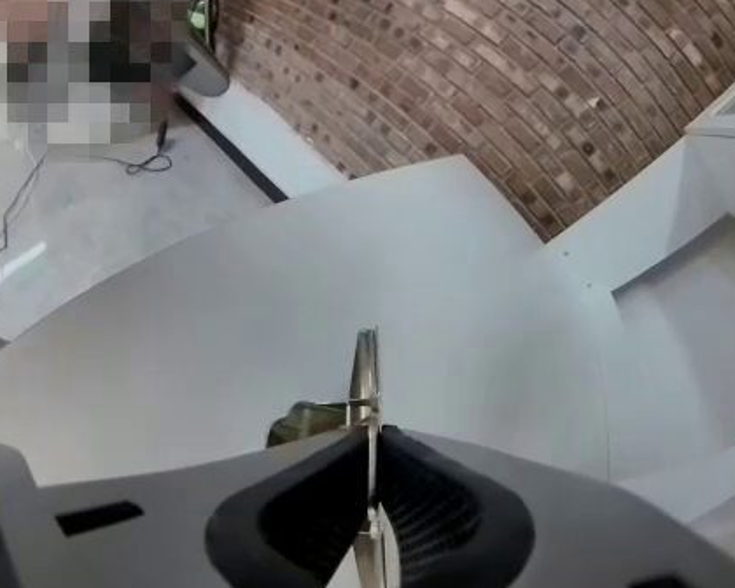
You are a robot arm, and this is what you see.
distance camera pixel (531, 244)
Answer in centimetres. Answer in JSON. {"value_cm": 57.1}
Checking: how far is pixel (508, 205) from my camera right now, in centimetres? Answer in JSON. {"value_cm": 65.4}
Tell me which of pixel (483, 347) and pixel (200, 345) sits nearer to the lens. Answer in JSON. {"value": "pixel (200, 345)"}
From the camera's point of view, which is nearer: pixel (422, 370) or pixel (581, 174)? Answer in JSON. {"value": "pixel (422, 370)"}
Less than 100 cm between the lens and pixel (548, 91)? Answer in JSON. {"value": true}
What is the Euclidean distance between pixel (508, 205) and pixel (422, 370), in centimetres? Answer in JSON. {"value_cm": 64.7}
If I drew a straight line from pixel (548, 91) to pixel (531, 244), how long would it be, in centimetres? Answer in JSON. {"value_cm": 46.9}
